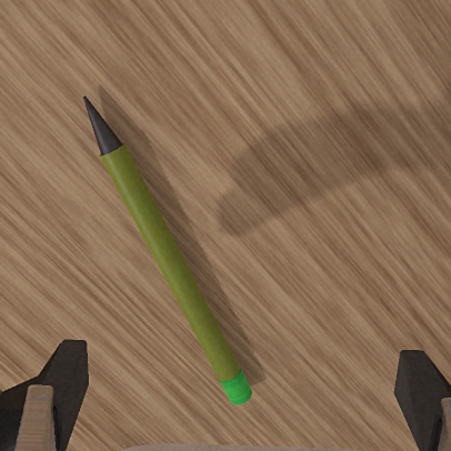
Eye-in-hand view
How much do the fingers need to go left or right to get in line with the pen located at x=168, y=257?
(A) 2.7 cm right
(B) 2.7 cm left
(B) 2.7 cm left
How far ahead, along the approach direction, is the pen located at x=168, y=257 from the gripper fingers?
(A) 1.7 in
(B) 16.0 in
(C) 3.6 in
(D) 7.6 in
(A) 1.7 in
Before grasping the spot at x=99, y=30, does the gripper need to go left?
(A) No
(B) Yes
(B) Yes
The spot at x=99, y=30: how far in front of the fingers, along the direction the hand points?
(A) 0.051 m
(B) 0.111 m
(A) 0.051 m
